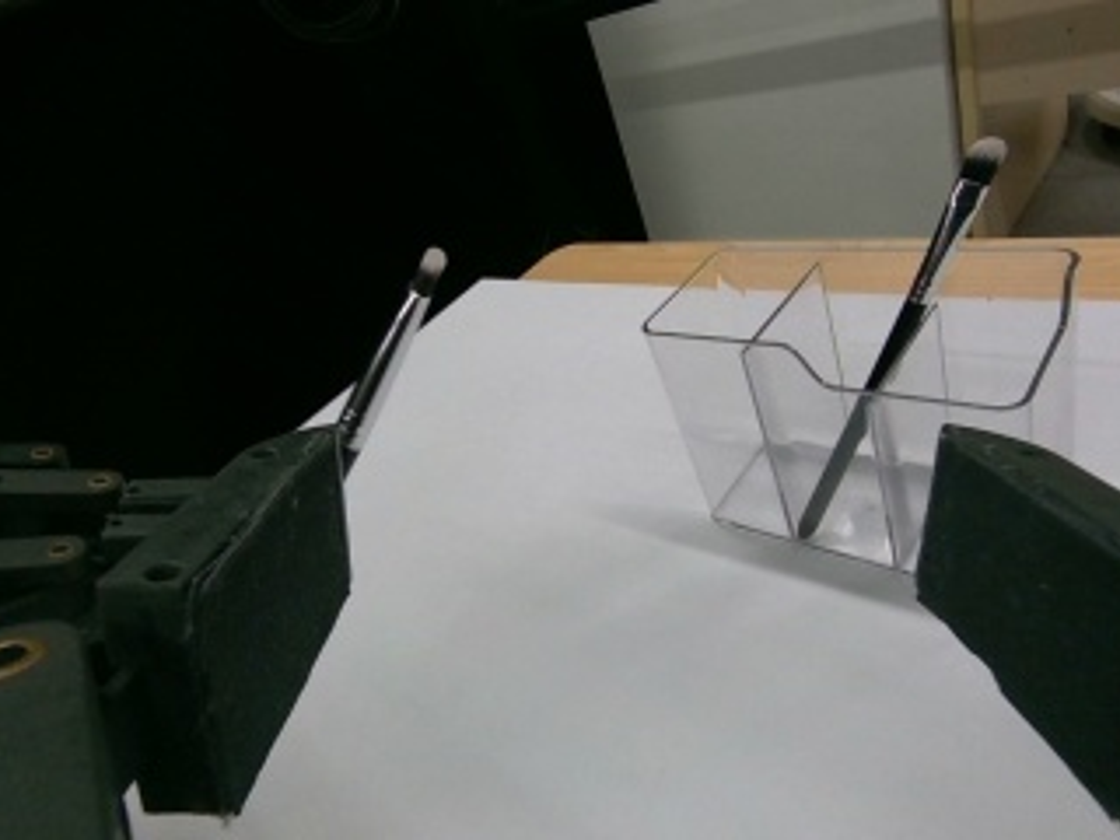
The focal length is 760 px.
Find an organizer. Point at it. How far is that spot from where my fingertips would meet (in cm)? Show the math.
Where the fingertips would meet: pixel (624, 478), depth ~ 11.2 cm
Organizer: pixel (764, 334), depth ~ 26.3 cm
Ahead = object depth - fingertip depth = 26.3 - 11.2 = 15.1 cm
Right of the fingertips ~ 6.1 cm
Down from the fingertips ~ -3.9 cm
Straight-line distance = sqrt(ahead**2 + right**2 + down**2) = sqrt(15.1**2 + 6.1**2 + (-3.9)**2) = 16.7 cm
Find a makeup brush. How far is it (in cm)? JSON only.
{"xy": [985, 152], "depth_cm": 22.7}
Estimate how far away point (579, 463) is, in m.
0.401
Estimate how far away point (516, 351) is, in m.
0.530
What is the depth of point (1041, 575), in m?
0.077
